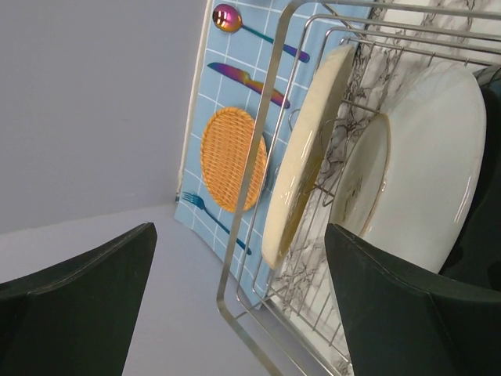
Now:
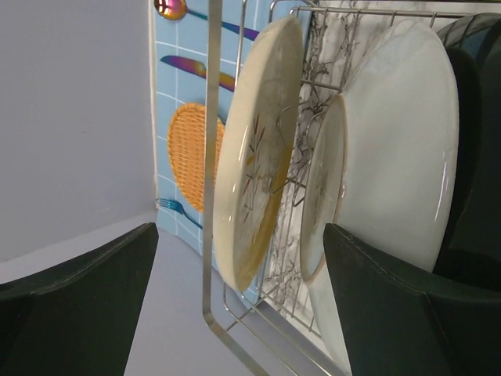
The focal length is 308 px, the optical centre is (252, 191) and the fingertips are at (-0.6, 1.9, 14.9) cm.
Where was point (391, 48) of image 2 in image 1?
[431, 81]
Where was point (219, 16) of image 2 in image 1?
[283, 38]
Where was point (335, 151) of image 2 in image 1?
[372, 159]
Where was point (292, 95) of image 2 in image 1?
[335, 111]
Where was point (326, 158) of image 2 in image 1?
[361, 166]
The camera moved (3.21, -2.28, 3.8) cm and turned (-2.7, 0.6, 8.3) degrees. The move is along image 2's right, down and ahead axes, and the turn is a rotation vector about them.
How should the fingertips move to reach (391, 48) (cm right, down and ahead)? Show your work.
In image 1: (431, 81)
Lens distortion: too large to triangulate
Estimated depth ≈ 15.6 cm
Right of the camera ≈ 7.1 cm
Down from the camera ≈ -7.4 cm
Offset = (right, down, depth) - fingertips = (7.1, -7.4, 15.6) - (-0.6, 1.9, 14.9) = (7.7, -9.3, 0.7) cm
If I closed now, would that point be between the fingertips? no
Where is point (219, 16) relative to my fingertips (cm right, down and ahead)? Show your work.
In image 1: (283, 38)
Lens distortion: small
With the camera's turn undone = (283, 38) rotated by (2.7, -0.6, -8.3) degrees = (256, 17)
Shift in x = 256 - 219 = 37 px
Pixels from centre = 256 - 252 = 4 px
Depth = (focal length · move right - pixels from centre · move ahead) / shift = (308 · 3.21 - 4 · 3.8) / 37 = (988.68 - 15.2) / 37 = 973.48 / 37 = 26.3 cm
Right of the camera ≈ -2.9 cm
Down from the camera ≈ -15.2 cm
Offset = (right, down, depth) - fingertips = (-2.9, -15.2, 26.3) - (-0.6, 1.9, 14.9) = (-2.3, -17.1, 11.4) cm
If I closed now, would that point be between the fingertips? no
